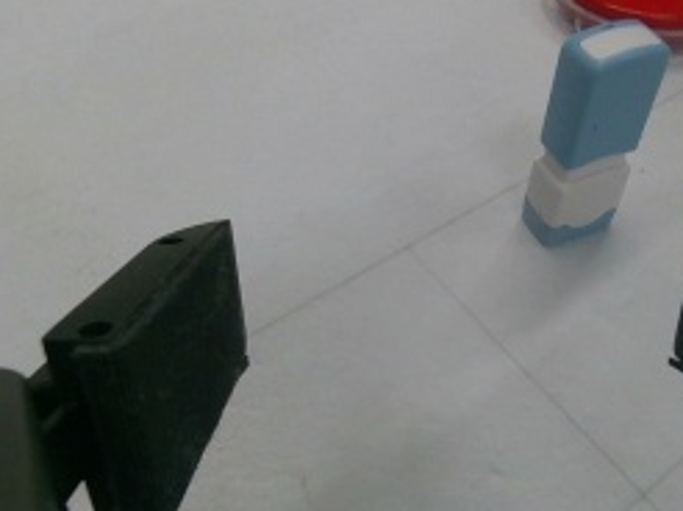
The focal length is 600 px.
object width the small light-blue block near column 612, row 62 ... 2.3 centimetres
